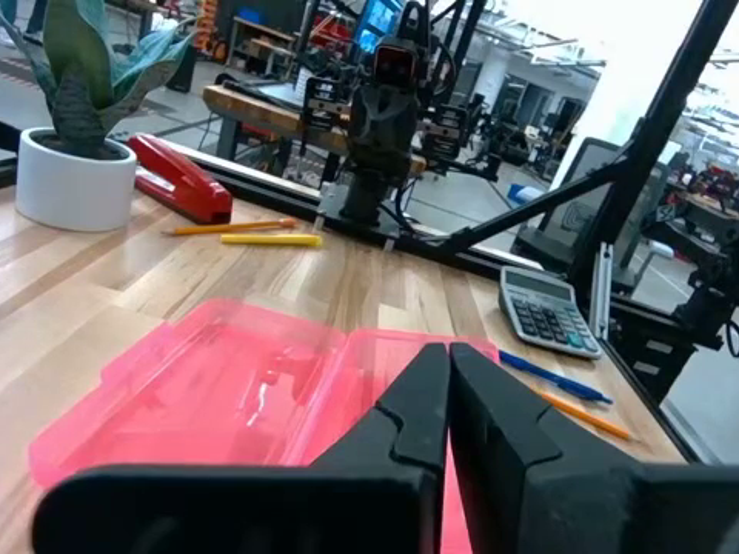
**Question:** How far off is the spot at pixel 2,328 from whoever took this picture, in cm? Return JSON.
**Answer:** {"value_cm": 35.7}

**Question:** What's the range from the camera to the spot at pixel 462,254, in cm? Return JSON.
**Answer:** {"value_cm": 77.1}

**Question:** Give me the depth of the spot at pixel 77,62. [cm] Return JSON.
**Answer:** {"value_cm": 45.5}

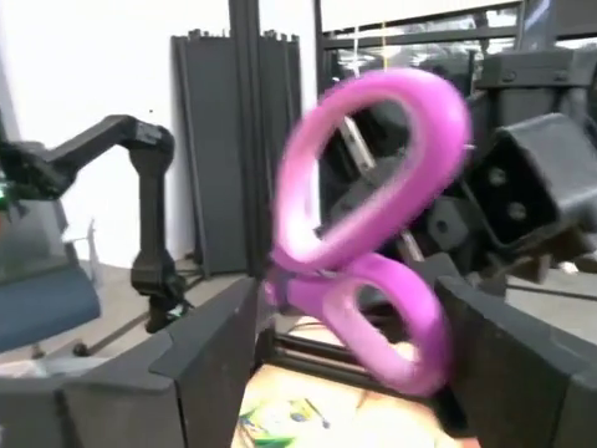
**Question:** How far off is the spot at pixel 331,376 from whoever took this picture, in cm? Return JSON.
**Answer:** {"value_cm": 67.3}

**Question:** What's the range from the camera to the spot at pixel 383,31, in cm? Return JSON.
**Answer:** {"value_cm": 339.5}

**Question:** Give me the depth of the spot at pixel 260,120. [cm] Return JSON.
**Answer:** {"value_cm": 60.7}

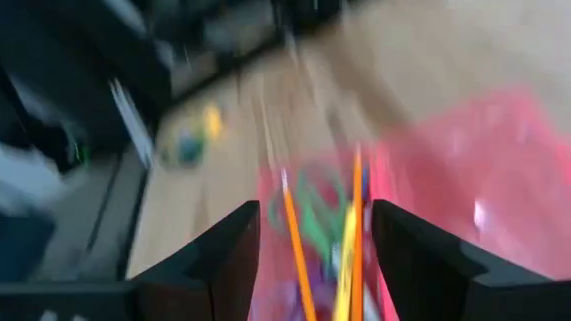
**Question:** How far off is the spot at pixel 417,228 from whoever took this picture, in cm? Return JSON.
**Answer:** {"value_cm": 8.1}

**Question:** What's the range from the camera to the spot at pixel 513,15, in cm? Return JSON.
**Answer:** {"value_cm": 35.6}

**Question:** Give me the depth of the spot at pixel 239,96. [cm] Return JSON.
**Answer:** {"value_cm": 55.6}

